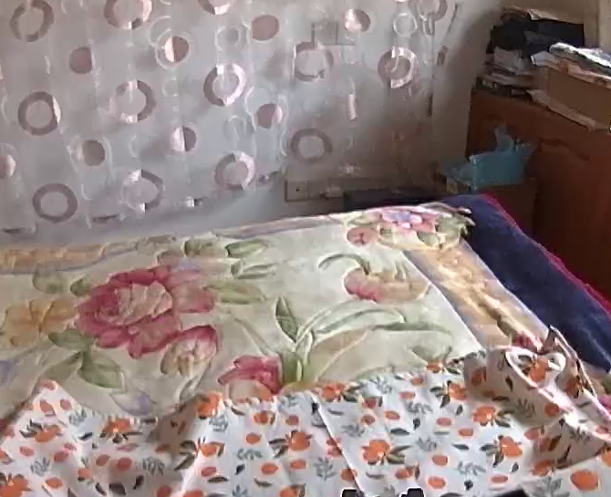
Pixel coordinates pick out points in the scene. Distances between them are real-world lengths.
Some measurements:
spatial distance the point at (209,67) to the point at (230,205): 0.52 m.
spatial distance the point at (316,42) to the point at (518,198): 0.88 m.
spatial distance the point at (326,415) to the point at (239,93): 1.43 m.
